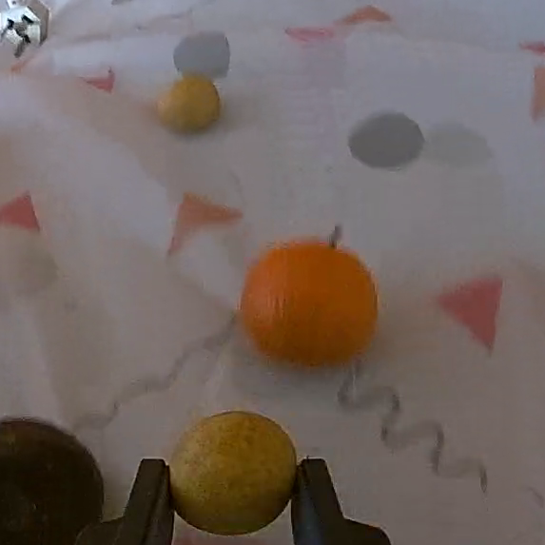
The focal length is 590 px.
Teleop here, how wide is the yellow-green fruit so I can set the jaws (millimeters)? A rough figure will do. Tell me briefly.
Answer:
About 25 millimeters, judging by the image.
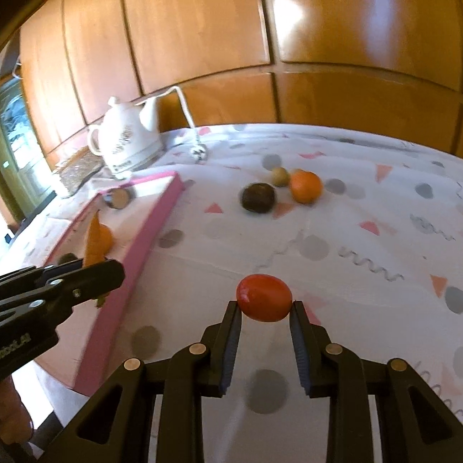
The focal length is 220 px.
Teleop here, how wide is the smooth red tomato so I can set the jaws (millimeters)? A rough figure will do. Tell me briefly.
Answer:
About 30 millimeters, judging by the image.
